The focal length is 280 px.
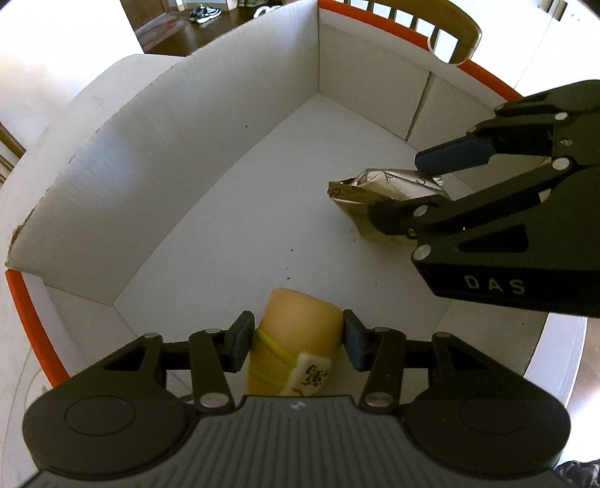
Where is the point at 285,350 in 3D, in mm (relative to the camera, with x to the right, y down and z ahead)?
(-5, 46, 121)

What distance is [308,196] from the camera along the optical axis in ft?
0.69

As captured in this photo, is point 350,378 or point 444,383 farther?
point 350,378

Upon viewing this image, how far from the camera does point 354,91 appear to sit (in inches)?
8.57

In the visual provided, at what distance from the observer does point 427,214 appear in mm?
102

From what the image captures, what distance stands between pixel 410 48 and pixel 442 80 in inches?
1.24

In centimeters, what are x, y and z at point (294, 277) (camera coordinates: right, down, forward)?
(-0.2, 1.9, 18.9)

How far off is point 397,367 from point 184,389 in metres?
0.15

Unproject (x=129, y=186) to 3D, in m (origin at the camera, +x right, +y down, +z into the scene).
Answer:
(-0.101, -0.038, 0.145)

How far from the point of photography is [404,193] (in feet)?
0.46

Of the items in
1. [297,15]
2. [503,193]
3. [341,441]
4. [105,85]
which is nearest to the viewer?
[341,441]

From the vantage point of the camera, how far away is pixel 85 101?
286mm

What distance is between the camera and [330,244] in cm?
19.6

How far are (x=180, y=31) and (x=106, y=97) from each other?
7.189ft

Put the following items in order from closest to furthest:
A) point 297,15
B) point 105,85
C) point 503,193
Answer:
point 503,193
point 297,15
point 105,85

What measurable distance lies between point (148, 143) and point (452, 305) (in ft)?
0.75

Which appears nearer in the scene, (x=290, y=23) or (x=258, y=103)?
(x=290, y=23)

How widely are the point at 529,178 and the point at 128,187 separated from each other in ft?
0.64

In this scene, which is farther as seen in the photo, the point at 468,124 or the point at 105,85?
the point at 105,85

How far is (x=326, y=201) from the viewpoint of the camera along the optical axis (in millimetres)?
208

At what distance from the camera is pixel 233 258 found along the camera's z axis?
7.67 inches

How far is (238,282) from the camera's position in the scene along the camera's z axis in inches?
7.46

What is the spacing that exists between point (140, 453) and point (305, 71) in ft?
0.85
